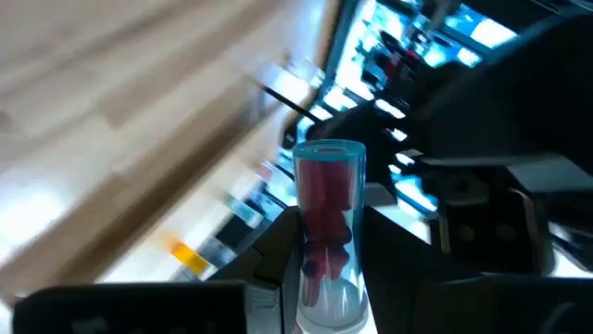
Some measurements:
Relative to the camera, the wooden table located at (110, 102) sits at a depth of 0.255 meters.
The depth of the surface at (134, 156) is 0.321 meters.
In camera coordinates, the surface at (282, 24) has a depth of 0.426 meters.
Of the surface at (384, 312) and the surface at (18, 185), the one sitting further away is the surface at (18, 185).
